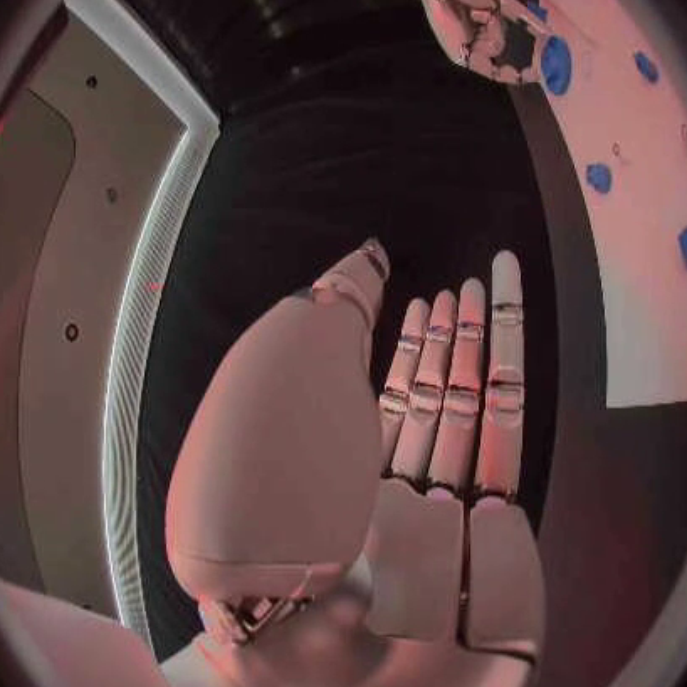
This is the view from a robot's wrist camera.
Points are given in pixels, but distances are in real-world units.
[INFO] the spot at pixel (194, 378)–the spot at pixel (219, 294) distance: 29 cm
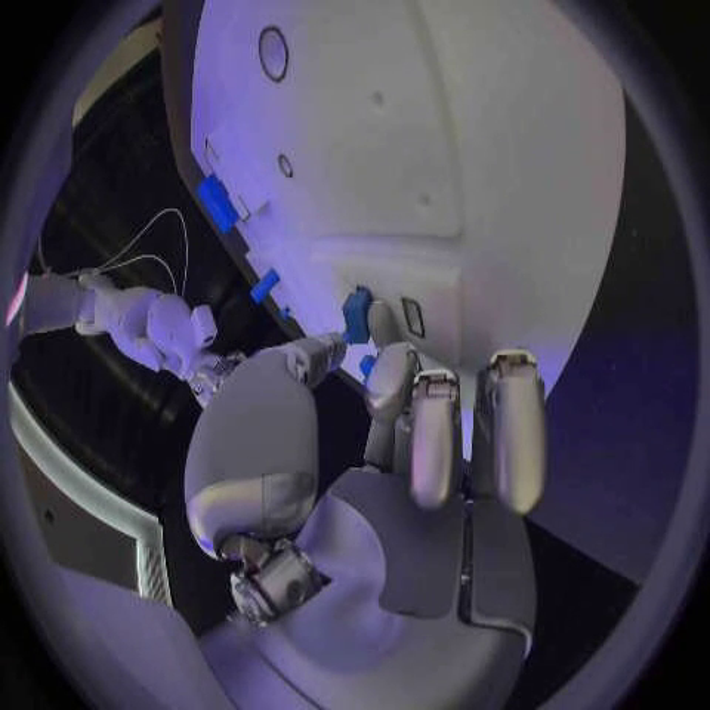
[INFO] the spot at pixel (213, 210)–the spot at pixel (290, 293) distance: 13 cm
